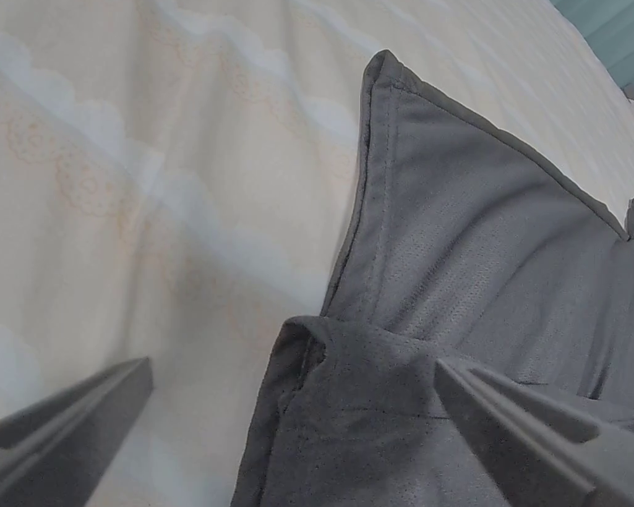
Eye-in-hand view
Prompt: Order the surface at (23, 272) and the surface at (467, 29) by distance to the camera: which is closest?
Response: The surface at (23, 272)

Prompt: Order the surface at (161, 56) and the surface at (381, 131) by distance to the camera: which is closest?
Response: The surface at (161, 56)

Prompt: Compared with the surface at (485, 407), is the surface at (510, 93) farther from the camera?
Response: Yes

